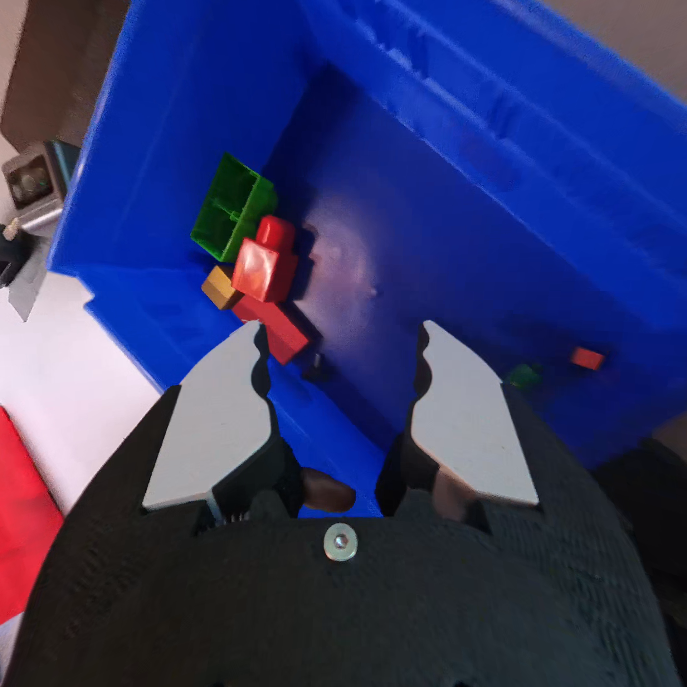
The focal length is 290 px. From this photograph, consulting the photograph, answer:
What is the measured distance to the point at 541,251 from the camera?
175mm

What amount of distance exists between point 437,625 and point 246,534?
1.27 inches

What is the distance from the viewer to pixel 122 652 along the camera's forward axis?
3.9cm

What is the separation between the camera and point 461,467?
0.213ft

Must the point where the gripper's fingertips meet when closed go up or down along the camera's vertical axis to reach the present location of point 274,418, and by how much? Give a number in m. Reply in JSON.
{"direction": "down", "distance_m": 0.030}

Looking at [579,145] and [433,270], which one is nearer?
[579,145]

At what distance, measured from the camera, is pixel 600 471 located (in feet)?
0.574

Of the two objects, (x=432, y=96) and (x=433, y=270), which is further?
(x=433, y=270)

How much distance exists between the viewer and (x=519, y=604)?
4.2 cm

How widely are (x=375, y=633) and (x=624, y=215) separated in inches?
6.24

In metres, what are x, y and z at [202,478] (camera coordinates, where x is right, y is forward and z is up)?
(-0.031, 0.063, -0.030)

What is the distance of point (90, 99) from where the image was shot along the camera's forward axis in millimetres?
264

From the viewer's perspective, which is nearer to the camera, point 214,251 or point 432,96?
point 432,96

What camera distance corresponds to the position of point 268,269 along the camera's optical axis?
0.656ft

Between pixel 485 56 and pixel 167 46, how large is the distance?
5.62 inches

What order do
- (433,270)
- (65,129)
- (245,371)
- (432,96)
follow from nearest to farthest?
(245,371), (432,96), (433,270), (65,129)

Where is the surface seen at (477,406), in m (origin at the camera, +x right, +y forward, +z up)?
(0.037, 0.081, -0.018)

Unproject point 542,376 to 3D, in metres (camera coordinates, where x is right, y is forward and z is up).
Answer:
(0.129, 0.187, -0.021)

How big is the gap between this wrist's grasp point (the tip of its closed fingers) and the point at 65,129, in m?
0.361

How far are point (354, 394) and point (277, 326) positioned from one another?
0.082 meters

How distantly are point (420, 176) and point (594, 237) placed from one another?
4.10 inches

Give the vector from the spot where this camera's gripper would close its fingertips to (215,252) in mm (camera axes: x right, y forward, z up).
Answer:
(-91, 63, 55)

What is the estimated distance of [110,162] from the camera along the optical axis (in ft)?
0.503

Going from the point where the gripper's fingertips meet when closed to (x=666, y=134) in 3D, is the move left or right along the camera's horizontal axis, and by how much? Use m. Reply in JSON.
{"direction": "right", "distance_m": 0.092}

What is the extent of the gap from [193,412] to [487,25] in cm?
15.1

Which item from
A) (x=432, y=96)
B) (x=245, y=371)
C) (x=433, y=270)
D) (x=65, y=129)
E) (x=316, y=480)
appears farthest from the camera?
(x=65, y=129)

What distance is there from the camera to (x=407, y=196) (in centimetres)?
19.4
